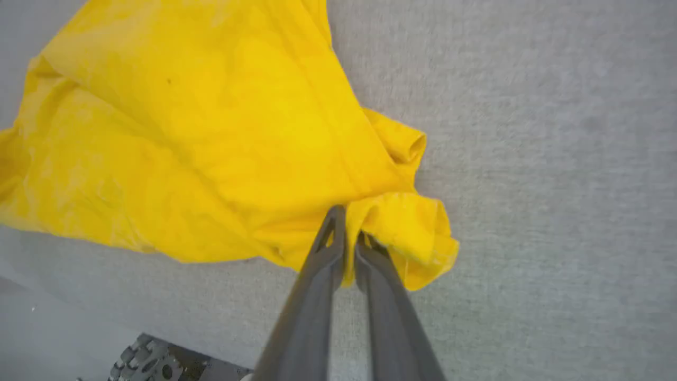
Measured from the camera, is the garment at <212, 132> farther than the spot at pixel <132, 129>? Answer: no
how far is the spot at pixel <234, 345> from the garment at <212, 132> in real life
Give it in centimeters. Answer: Straight line: 13.4 cm.
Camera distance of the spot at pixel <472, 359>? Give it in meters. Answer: Its depth is about 0.118 m.
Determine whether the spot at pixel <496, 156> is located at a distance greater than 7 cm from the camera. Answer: yes
